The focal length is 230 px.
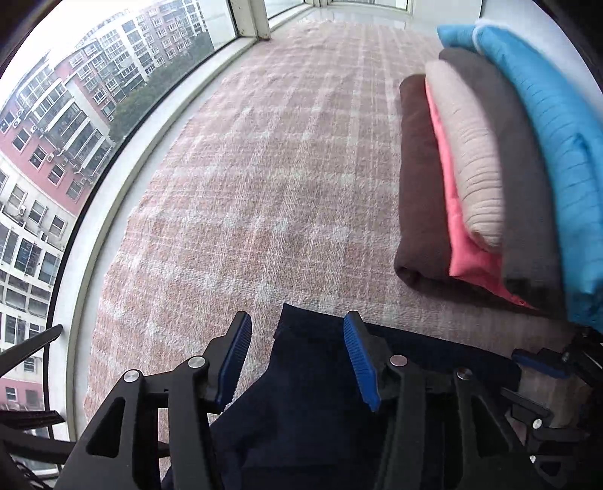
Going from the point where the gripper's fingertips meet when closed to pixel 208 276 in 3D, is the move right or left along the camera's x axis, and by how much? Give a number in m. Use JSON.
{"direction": "left", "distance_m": 0.061}

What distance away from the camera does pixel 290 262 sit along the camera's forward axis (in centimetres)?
14.7

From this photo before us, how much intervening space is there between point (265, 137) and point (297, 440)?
23.7 cm

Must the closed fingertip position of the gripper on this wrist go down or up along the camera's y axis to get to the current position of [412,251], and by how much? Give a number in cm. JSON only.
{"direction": "up", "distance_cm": 3.7}

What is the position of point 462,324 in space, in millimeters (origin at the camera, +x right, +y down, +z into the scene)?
(111, 47, 122)

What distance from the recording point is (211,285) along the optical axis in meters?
0.146

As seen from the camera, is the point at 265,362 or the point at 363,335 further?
the point at 265,362

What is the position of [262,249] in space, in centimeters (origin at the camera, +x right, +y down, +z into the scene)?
(-2.4, -0.4, 15.2)

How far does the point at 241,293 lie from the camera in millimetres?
142

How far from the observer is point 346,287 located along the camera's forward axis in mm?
139

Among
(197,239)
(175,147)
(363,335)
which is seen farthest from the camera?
(175,147)

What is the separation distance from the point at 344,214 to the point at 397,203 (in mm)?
43

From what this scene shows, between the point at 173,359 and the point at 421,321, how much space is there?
0.542ft

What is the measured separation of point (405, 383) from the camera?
0.061m

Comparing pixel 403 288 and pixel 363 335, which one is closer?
pixel 363 335

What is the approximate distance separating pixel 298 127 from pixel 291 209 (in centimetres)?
9.4

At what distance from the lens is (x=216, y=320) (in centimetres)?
13.7

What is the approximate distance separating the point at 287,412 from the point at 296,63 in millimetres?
402

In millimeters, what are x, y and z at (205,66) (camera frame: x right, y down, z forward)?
(-155, -315, 264)

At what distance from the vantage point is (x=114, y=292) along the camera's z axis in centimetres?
15.0

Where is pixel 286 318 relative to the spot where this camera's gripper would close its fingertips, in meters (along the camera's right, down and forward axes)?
(-0.007, 0.003, 0.003)

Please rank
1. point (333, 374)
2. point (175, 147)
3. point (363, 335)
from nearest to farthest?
point (363, 335)
point (333, 374)
point (175, 147)

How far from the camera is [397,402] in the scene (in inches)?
2.16

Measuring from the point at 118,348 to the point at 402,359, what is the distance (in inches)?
7.73

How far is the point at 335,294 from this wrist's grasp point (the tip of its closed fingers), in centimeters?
2.6

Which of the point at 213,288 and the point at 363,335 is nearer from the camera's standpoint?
the point at 363,335

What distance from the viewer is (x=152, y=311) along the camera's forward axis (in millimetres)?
142
